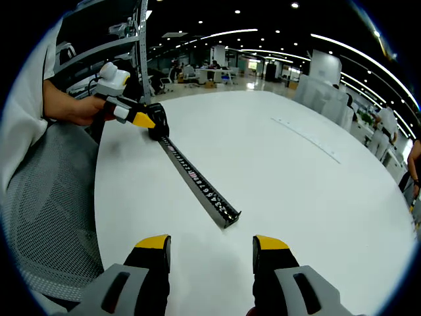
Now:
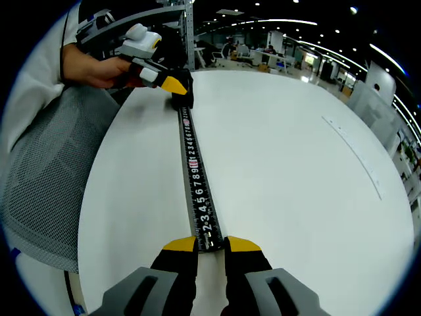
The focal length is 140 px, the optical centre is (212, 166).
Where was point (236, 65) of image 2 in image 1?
[184, 87]
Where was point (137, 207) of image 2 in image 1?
[154, 218]
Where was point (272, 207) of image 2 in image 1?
[252, 188]
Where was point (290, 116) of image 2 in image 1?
[245, 125]
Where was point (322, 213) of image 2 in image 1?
[289, 183]
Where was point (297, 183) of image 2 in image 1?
[264, 169]
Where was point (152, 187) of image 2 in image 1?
[161, 200]
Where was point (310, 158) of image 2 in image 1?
[268, 151]
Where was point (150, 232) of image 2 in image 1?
[174, 232]
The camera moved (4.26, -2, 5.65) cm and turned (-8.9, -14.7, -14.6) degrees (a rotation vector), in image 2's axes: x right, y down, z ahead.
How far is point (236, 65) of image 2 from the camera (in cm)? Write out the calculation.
Match in image 1: (184, 87)
Lens distortion: too large to triangulate
Depth by eye ≈ 343.7 cm
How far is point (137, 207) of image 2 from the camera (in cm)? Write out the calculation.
Match in image 1: (154, 218)
Lens distortion: too large to triangulate
Depth by eye ≈ 14.1 cm
